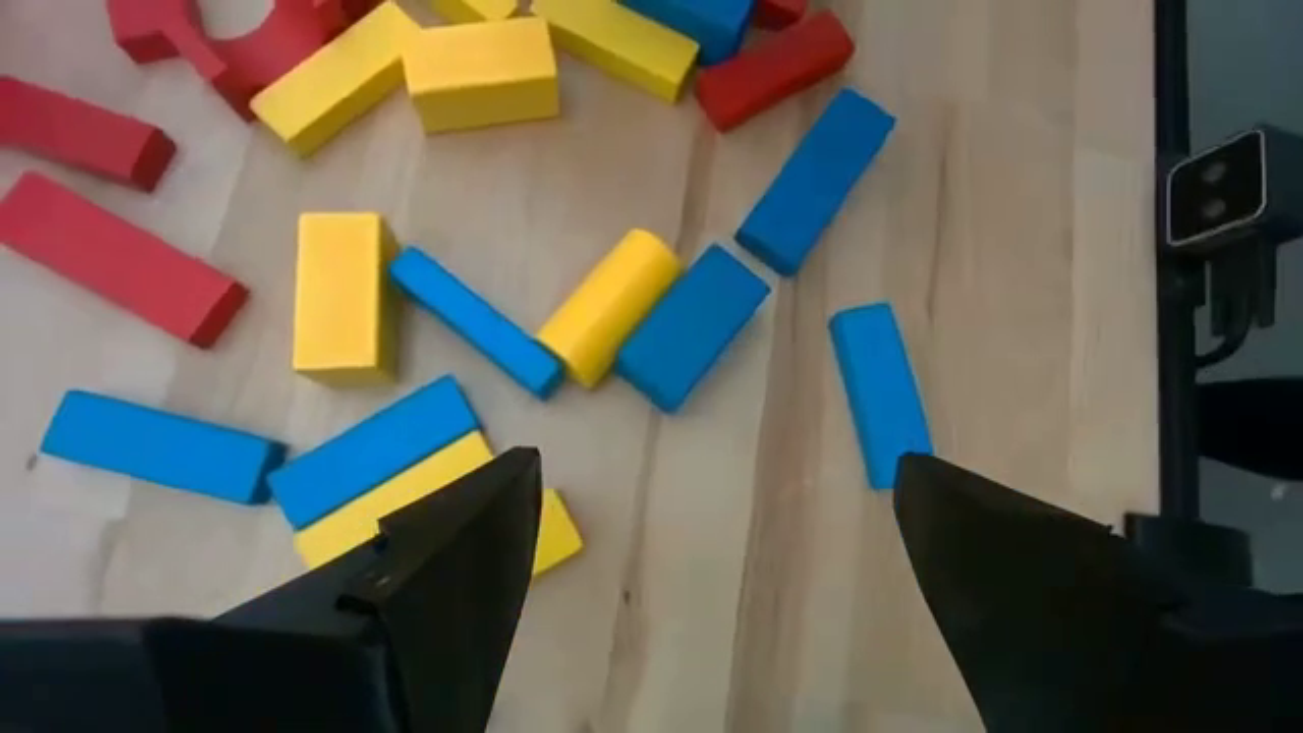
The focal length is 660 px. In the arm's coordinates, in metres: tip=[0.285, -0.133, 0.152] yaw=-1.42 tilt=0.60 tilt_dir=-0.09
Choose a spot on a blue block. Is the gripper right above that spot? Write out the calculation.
Blue block: pixel (878, 391)
Spot straight below the gripper: (618, 513)
Gap right in the picture ≈ 0.106 m
Gap up in the picture ≈ 0.049 m
Picture right, in the arm's axes = (cos(yaw), sin(yaw)) = (cos(-1.42), sin(-1.42)) = (0.150, -0.989)
Picture up, in the arm's axes = (-sin(yaw), cos(yaw)) = (0.989, 0.150)
Move = gap right × picture right + gap up × picture up = 0.106 × (0.150, -0.989) + 0.049 × (0.989, 0.150) = (0.064, -0.097) m
Target = tip + move = (0.285, -0.133) + (0.064, -0.097) = (0.349, -0.230) m
Length of the move = √(0.064² + (-0.097)²) = 0.116 m
Lined up (within 0.02 m)? 0.116 ≥ 0.02, so no
